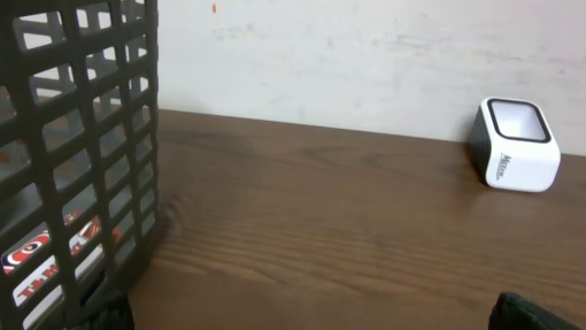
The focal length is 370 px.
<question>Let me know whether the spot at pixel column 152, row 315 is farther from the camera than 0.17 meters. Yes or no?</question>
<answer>yes</answer>
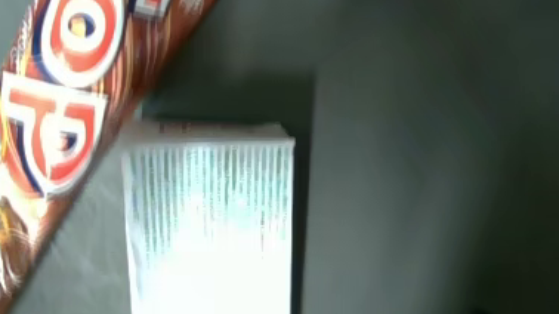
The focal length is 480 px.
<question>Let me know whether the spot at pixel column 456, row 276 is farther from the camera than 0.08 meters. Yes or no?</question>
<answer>yes</answer>
